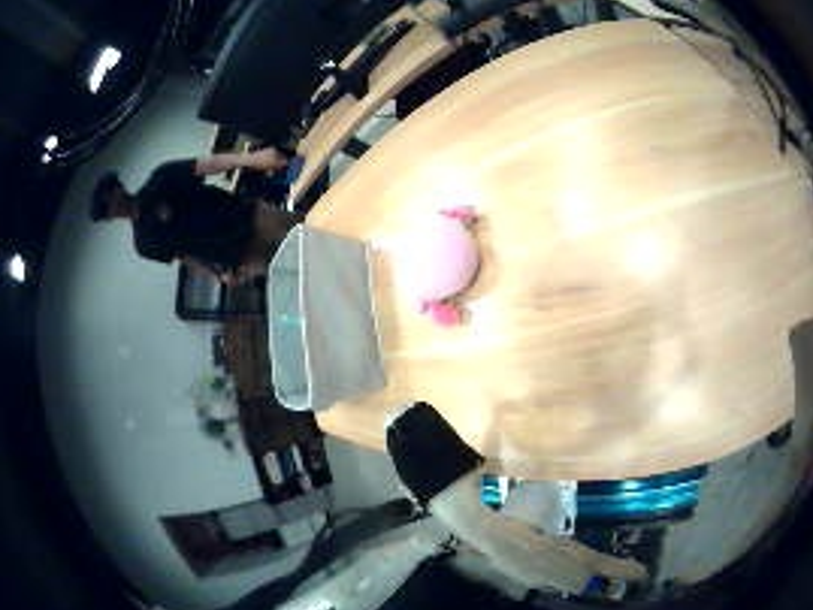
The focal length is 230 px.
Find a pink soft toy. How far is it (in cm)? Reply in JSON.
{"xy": [439, 252], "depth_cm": 27.6}
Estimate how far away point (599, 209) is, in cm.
22.8
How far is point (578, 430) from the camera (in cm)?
23.3
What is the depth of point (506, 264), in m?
0.306
